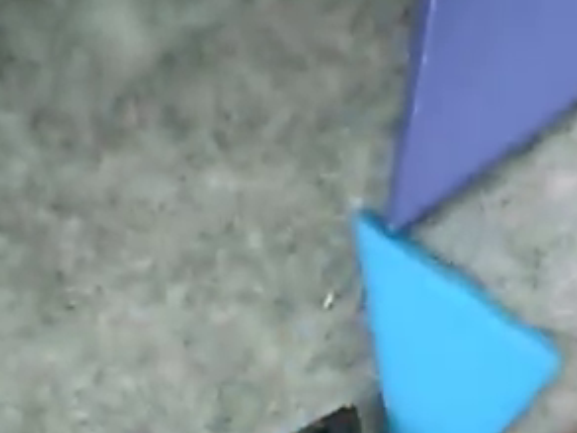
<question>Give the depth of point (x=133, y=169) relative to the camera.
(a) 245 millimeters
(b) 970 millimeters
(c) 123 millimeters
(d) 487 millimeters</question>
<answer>(c) 123 millimeters</answer>
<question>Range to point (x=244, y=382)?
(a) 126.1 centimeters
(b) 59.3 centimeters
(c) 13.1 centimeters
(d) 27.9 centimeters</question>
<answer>(c) 13.1 centimeters</answer>
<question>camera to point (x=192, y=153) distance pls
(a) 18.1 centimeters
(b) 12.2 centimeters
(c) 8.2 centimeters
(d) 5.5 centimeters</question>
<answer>(b) 12.2 centimeters</answer>
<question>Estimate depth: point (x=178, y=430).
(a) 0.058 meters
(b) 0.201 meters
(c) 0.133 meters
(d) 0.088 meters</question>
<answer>(c) 0.133 meters</answer>
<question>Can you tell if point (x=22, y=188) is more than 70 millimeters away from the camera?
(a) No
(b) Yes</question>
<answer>(b) Yes</answer>
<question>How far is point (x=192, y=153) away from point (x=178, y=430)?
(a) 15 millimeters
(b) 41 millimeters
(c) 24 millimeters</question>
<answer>(b) 41 millimeters</answer>
